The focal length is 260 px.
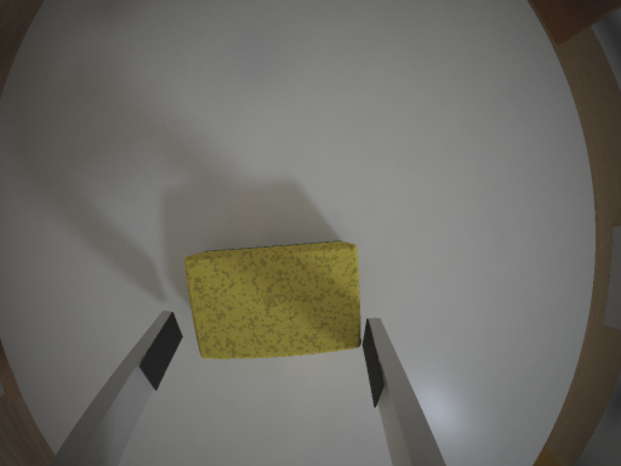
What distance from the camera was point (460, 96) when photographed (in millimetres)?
161

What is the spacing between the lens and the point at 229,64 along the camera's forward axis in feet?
0.48

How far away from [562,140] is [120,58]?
43.8 cm

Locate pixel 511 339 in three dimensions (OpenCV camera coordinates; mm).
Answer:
(181, 96, 170)

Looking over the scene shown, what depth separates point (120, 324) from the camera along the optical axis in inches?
5.58

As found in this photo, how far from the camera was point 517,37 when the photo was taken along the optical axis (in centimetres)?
17.0

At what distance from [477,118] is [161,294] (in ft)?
0.87

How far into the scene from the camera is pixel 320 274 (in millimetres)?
120

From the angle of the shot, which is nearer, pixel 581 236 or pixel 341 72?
pixel 341 72

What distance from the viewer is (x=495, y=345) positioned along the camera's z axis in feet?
0.55

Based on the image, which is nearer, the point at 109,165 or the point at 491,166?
the point at 109,165

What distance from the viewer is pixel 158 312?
0.14 meters

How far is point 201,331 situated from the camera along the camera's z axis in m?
0.12

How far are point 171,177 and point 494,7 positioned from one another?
1.277 feet

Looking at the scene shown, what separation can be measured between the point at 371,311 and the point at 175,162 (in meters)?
0.16

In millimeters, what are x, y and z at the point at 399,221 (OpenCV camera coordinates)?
(57, -7, 157)

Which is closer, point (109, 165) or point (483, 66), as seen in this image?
point (109, 165)
